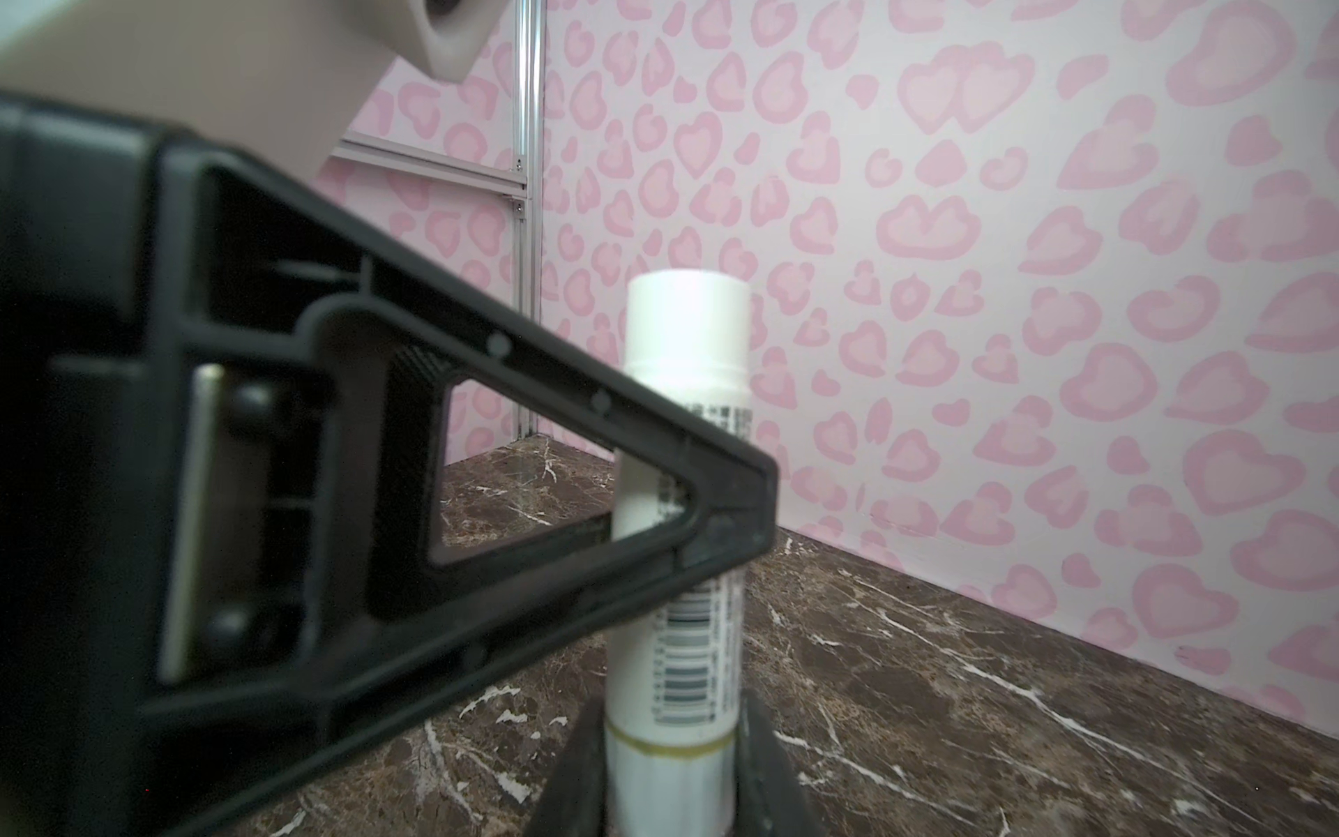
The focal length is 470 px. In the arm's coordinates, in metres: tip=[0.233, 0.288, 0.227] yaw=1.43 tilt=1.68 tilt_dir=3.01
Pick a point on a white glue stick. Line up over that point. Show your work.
White glue stick: at (671, 684)
Where the gripper would land: (660, 688)
Offset right in the image: about 0.000 m
Offset up in the image: about -0.014 m
Image right, in the arm's axes = (cos(yaw), sin(yaw)) = (cos(1.43), sin(1.43)) = (0.140, 0.990)
Image up, in the arm's axes = (-sin(yaw), cos(yaw)) = (-0.990, 0.140)
Move = offset right * image right + offset up * image up = 0.000 * (0.140, 0.990) + (-0.014) * (-0.990, 0.140) = (0.014, -0.002) m
Goal = tip + move = (0.233, 0.288) + (0.014, -0.002) = (0.247, 0.286) m
Distance to move = sqrt(0.014^2 + (-0.002)^2) = 0.014 m
Lined up already (within 0.02 m)? 0.014 < 0.02, so yes
